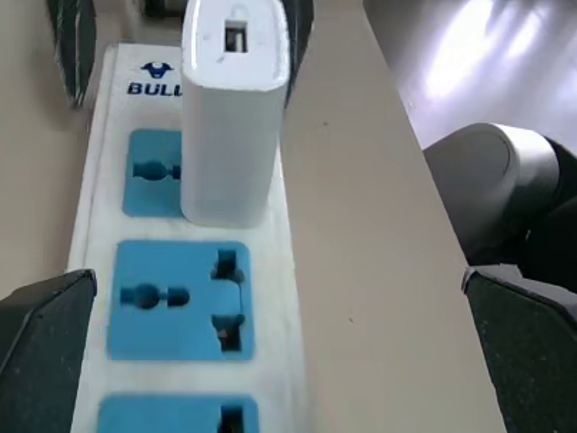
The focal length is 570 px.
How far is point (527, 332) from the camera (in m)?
0.082
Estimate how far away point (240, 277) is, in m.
0.151
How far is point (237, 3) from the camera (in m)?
0.142
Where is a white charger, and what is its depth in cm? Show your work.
Position in the image: (234, 105)
Endpoints: (182, 107), (283, 107)
Span in pixels = 283 - 182 = 101 px
Physical span ≈ 2.3 cm
Distance = focal length × physical span / span in pixels = 570 × 2.3 / 101 = 13.0 cm
